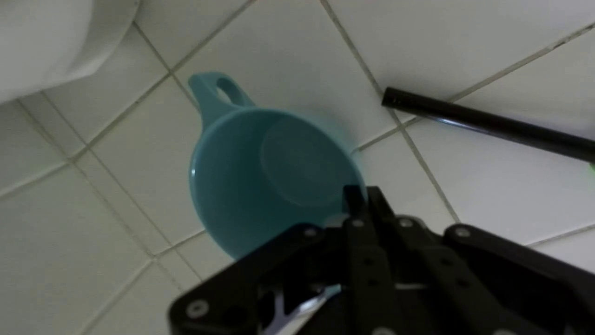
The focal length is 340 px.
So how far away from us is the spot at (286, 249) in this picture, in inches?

The camera is 4.3 in from the spot at (286, 249).

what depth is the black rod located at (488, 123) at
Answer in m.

Somewhere near 0.186 m.

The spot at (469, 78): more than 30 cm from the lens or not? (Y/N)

N

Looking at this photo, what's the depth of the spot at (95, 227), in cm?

The camera is 29.2 cm from the spot at (95, 227).

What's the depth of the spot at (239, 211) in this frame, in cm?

About 21.2 cm.

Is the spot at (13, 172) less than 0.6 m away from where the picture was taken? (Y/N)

Y

